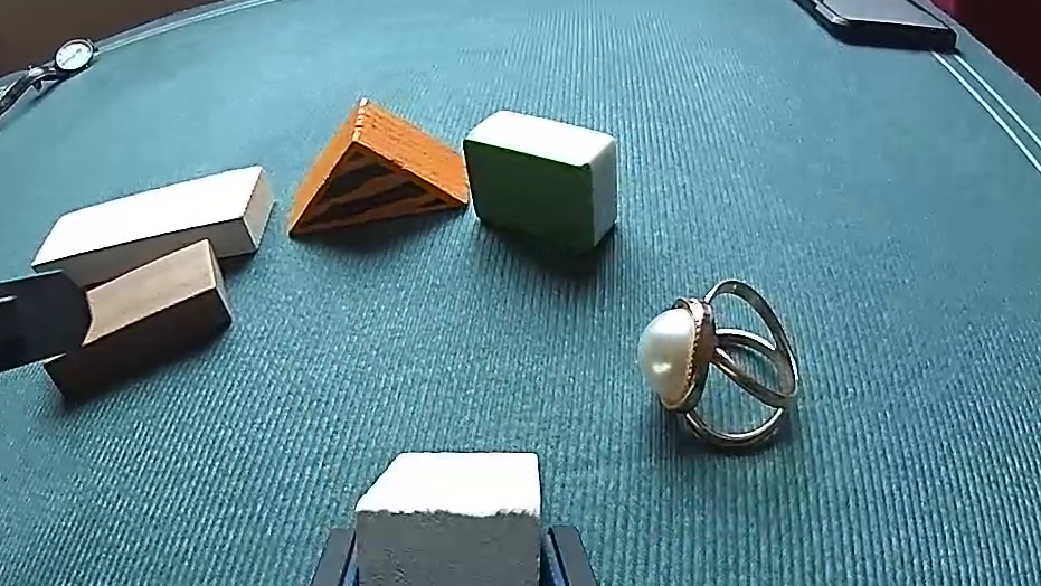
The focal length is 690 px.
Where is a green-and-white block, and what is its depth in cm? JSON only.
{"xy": [539, 179], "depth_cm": 18.0}
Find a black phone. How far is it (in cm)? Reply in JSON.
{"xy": [855, 2], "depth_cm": 28.3}
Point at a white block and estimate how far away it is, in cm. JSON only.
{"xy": [445, 528], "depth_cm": 10.8}
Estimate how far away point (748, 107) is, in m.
0.233
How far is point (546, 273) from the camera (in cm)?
18.7
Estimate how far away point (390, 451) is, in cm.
15.6
